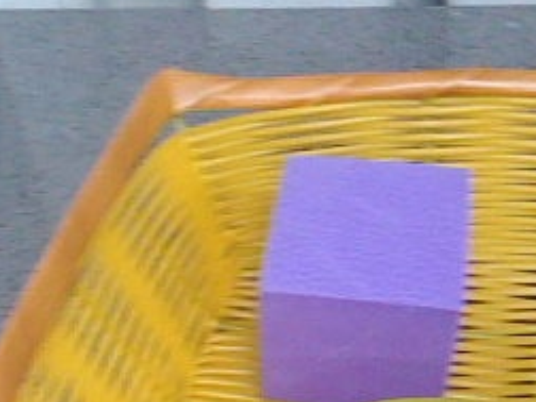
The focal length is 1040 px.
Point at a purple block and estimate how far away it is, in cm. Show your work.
Pixel: (369, 252)
Edges: (261, 277), (465, 291)
Size in the image = √((465 − 261)² + (291 − 277)²) = 204 px
Actual size ≈ 6.0 cm
Depth = focal length × actual size ÷ size in the image = 1040 × 6.0 ÷ 204 = 30.6 cm
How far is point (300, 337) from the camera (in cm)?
32.3
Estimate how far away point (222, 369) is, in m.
0.371
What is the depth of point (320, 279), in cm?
31.3
